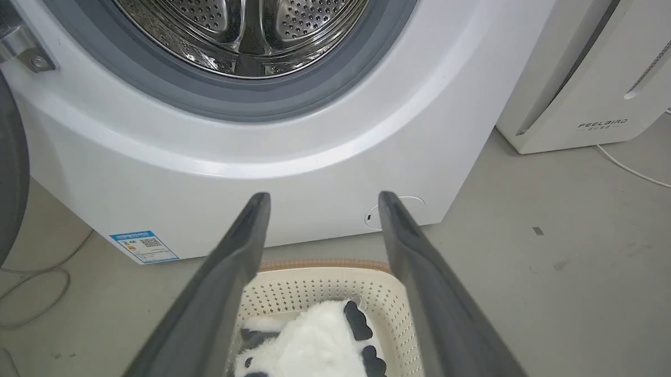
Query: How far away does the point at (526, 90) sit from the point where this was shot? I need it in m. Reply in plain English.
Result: About 0.656 m.
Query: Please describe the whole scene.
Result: A white front-loading washing machine stands on a grey floor with its door open, showing the metal drum. In front of it is a cream basket holding something fluffy in white with dark patches, and two dark gripper fingers reach in from the bottom of the view. Another white appliance and a white cable are at the right.
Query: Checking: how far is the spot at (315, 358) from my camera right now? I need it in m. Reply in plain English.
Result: 0.335 m from the camera.
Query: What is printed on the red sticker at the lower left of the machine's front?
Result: The sticker is blue and white, with a QR-style code.
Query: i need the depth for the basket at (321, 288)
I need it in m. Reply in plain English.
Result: Roughly 0.419 m.
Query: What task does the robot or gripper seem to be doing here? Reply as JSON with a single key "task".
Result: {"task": "moving laundry between a basket and a washing machine"}
